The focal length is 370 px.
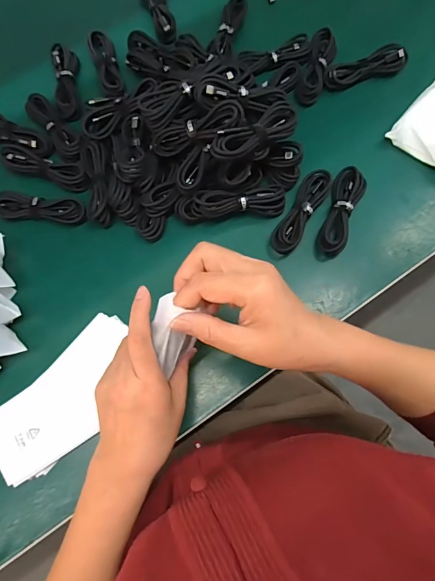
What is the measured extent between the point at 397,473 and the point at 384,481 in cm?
1.2

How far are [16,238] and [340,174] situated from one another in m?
0.407

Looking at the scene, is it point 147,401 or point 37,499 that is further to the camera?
point 37,499

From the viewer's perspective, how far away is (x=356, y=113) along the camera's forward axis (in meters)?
0.504

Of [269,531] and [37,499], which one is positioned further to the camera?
[37,499]

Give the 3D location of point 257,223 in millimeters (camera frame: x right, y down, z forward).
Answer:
(50, -82, 454)

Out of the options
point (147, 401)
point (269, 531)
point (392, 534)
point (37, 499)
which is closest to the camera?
point (392, 534)

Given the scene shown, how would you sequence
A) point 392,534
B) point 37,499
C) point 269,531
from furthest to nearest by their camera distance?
point 37,499
point 269,531
point 392,534

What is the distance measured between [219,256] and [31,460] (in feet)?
0.972

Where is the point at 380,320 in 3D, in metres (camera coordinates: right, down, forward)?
(0.575, 0.107, 1.289)

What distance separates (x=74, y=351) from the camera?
0.411 m

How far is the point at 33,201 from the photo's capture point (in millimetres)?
436

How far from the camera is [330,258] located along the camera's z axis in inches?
17.41

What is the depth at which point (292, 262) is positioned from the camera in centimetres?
44.4

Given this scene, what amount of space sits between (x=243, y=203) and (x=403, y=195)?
21.0 cm

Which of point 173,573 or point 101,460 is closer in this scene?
point 173,573

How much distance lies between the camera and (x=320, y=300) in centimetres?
42.0

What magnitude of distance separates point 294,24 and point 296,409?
540 millimetres

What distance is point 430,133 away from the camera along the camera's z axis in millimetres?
452

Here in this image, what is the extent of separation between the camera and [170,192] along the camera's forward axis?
427 millimetres

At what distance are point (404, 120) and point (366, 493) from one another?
1.448 feet

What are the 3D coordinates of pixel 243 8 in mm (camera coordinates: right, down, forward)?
(37, -400, 525)

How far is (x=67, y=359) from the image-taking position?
407 mm
